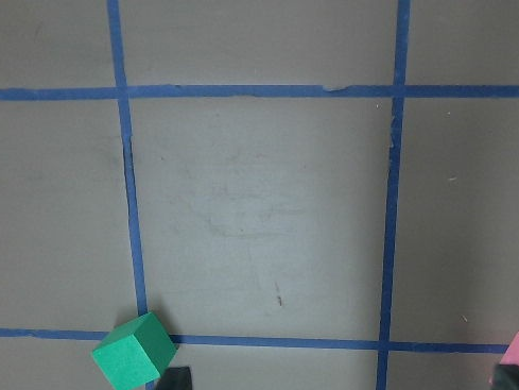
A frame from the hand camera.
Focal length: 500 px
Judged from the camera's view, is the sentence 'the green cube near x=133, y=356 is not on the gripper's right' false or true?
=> True
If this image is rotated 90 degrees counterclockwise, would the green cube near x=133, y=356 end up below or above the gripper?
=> Below
